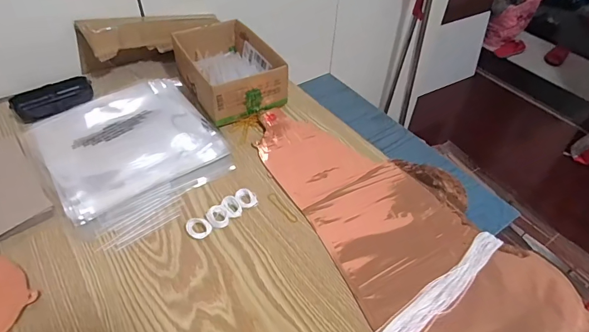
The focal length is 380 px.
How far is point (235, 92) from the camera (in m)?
0.581
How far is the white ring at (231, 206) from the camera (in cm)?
46.1
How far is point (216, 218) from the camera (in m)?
0.450
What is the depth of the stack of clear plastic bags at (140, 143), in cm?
53.5
